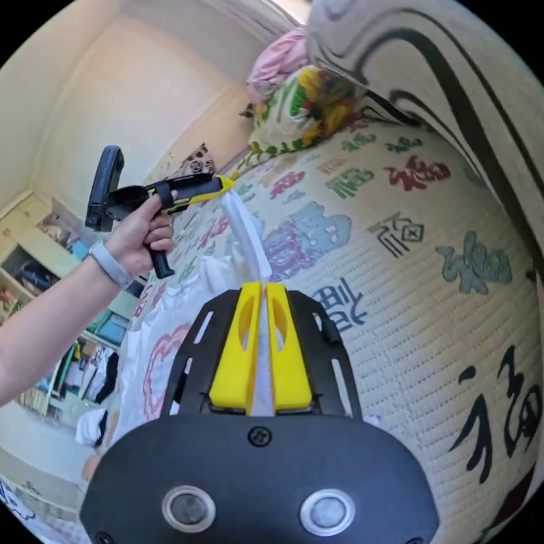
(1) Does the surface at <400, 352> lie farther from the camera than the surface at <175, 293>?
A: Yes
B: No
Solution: B
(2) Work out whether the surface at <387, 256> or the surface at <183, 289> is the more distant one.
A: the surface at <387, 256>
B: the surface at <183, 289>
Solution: B
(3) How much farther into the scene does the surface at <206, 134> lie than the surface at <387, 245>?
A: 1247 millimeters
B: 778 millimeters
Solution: A
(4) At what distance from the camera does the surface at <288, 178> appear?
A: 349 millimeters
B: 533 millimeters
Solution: B
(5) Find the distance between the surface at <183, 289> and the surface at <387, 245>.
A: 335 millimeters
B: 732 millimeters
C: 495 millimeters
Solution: C
